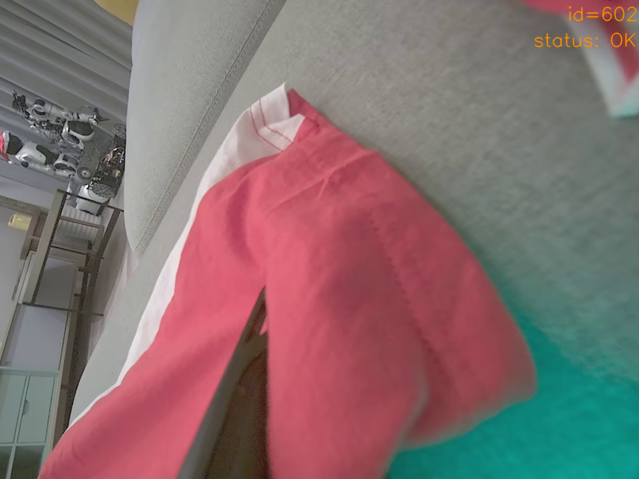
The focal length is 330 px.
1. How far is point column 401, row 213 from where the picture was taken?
90 mm
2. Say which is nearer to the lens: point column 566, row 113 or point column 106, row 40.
Point column 566, row 113
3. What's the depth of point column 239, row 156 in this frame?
138 mm
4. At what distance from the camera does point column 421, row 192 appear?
100 mm
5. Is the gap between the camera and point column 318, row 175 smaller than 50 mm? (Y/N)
N
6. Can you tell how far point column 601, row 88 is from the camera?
77 mm
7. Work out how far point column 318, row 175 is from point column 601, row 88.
69 mm
